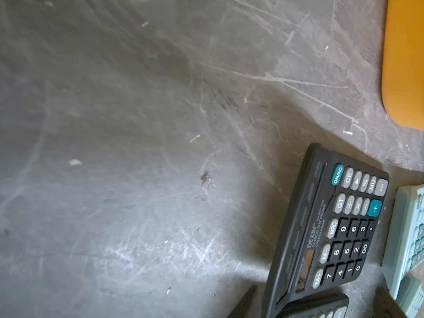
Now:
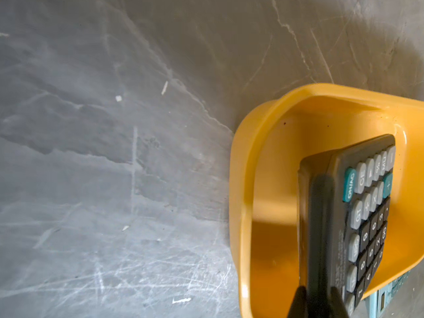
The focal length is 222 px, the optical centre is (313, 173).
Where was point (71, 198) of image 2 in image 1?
[305, 8]
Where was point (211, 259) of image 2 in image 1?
[365, 100]
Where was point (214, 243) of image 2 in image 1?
[369, 85]
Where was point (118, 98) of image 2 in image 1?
out of view
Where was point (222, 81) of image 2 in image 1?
out of view
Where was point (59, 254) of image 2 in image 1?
[295, 56]
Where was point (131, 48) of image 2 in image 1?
out of view
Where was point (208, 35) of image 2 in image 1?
out of view
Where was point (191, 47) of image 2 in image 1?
out of view
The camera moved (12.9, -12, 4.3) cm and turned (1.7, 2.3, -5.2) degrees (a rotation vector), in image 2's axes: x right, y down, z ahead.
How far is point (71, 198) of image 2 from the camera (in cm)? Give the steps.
Same point in image 1: (305, 8)
Lens distortion: small, but non-square pixels can throw off triangulation
Depth: about 12.0 cm
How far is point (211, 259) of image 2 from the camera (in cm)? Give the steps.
Same point in image 1: (365, 100)
Lens distortion: small, but non-square pixels can throw off triangulation
Depth: about 17.7 cm
